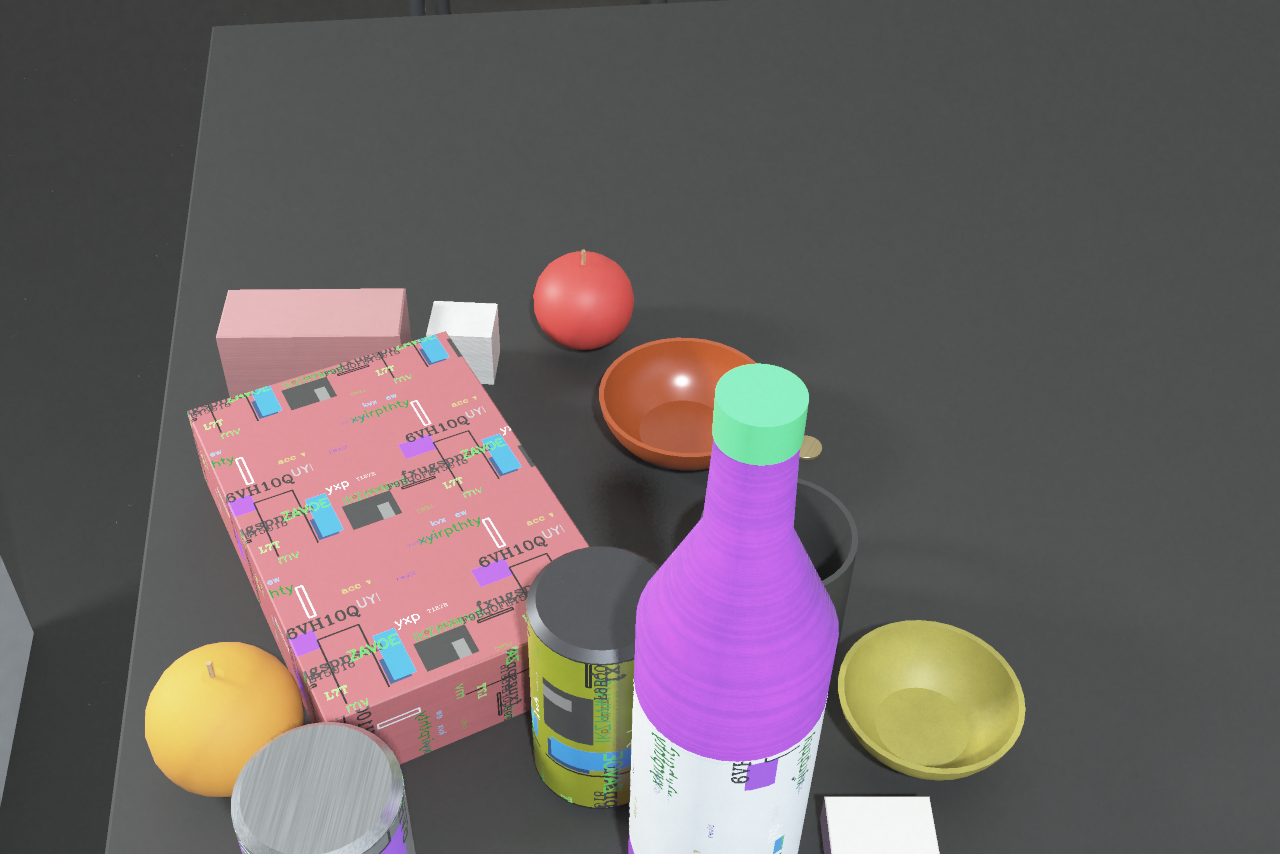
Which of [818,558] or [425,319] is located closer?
[818,558]

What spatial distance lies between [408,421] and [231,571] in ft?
0.416

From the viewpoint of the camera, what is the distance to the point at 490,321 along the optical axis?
0.894 metres

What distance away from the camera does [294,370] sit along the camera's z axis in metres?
0.880

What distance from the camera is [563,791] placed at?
687 millimetres

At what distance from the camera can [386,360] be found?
2.758ft

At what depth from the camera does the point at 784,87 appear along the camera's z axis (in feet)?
3.857

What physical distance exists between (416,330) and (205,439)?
7.61 inches

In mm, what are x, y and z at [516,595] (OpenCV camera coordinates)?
(-61, 83, 716)

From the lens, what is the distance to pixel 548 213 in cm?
104.3

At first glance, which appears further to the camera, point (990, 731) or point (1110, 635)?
point (1110, 635)

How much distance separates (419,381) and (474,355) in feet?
0.237

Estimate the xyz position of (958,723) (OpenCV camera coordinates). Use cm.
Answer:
(16.0, 14.9, 72.9)

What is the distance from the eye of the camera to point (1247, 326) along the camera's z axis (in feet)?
3.176

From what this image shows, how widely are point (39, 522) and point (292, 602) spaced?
1.301 meters

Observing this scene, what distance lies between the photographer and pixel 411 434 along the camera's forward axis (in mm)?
797

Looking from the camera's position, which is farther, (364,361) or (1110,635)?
(364,361)
